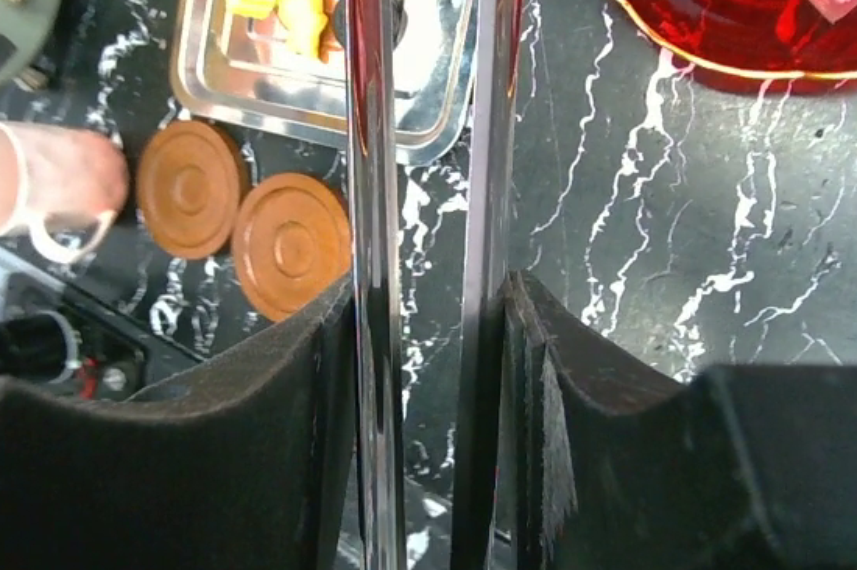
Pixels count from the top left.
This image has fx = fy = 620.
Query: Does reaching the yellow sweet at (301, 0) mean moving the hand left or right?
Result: I'd say left.
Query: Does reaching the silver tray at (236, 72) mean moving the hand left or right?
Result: I'd say left.
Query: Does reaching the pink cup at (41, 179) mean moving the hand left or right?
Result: I'd say left.
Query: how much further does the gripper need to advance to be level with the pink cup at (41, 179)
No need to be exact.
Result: Something like 22 centimetres.
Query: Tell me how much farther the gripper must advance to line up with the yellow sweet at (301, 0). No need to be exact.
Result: Roughly 29 centimetres ahead of the tips.
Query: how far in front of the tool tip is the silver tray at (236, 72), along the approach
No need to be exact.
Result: The silver tray at (236, 72): 30 centimetres.
